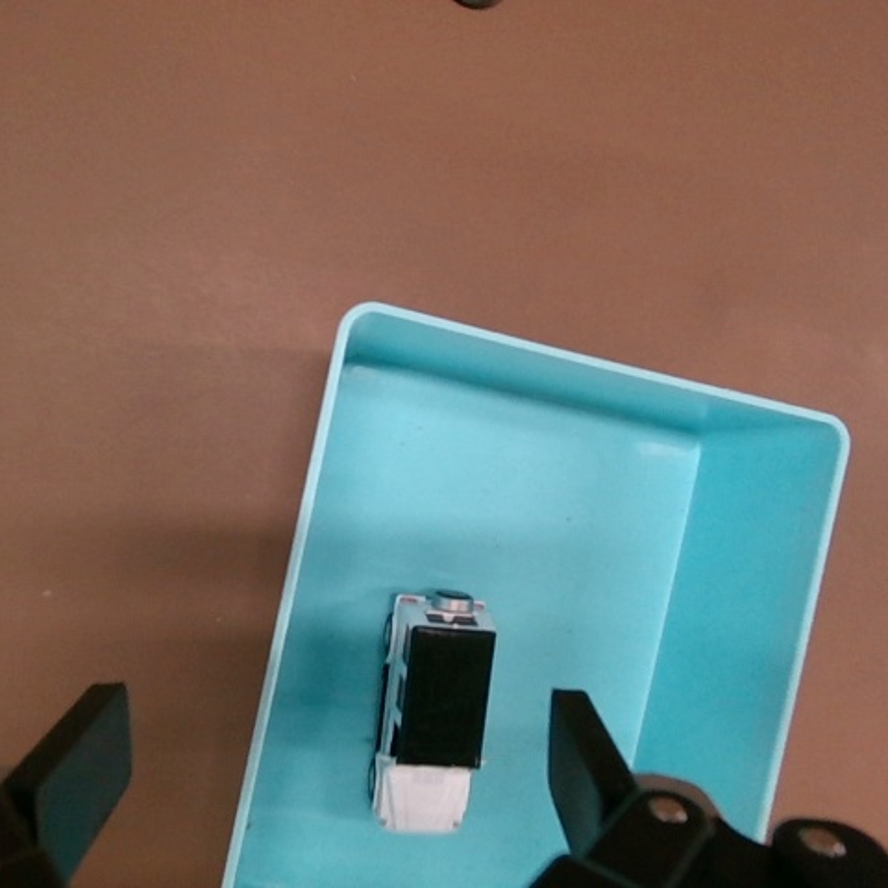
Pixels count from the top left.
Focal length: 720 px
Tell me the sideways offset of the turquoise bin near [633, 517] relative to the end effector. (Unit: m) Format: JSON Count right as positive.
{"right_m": 0.150}
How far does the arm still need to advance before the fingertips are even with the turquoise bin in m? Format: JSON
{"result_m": 0.244}
